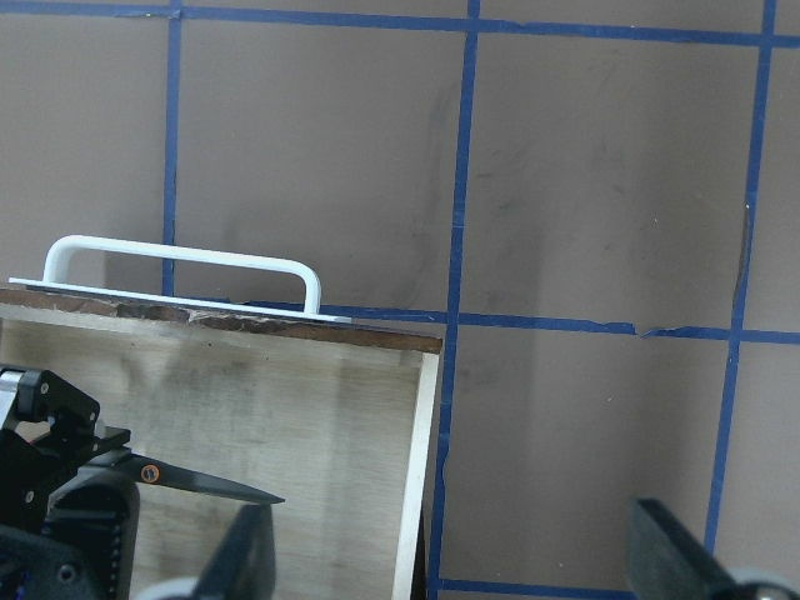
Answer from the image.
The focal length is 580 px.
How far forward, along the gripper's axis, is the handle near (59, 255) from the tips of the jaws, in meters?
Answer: 0.190 meters more.
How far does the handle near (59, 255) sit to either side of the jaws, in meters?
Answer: Close to 0.218 meters to the left.
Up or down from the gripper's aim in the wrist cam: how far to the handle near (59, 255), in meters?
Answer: About 0.066 meters up.
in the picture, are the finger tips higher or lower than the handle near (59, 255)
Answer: In the picture, the finger tips appear lower than the handle near (59, 255).
